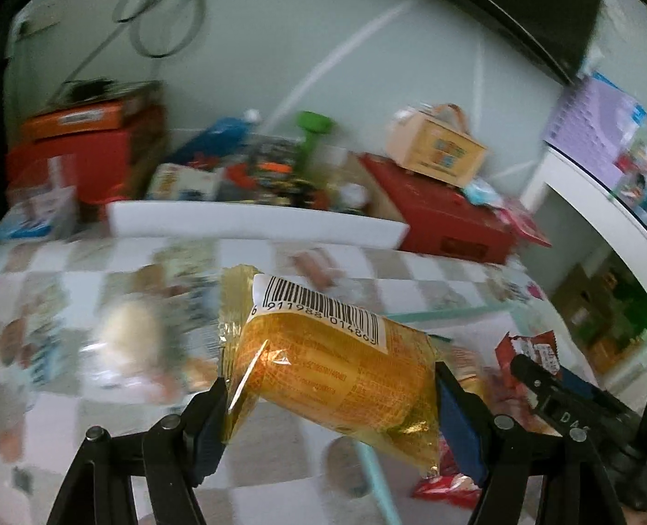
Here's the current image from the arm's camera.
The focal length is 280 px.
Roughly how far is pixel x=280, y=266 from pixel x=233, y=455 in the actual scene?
0.197 metres.
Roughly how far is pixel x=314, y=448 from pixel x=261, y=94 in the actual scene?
0.593 metres.
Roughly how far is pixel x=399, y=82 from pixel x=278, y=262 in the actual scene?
0.504 metres.
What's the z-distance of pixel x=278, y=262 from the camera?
0.311 metres.
